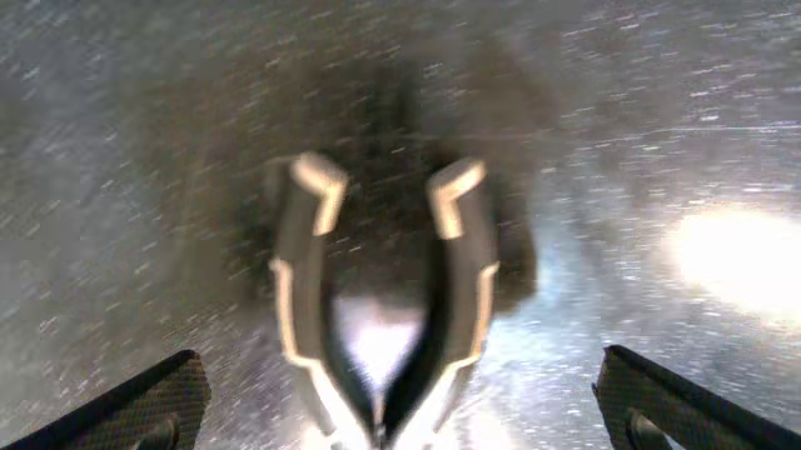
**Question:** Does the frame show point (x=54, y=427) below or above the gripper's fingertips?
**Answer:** below

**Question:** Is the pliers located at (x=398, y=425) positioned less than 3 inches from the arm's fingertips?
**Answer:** yes

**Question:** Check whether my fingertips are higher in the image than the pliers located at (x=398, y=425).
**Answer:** yes

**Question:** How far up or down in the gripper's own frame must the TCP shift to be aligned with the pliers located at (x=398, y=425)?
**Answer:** 1.0 inches down

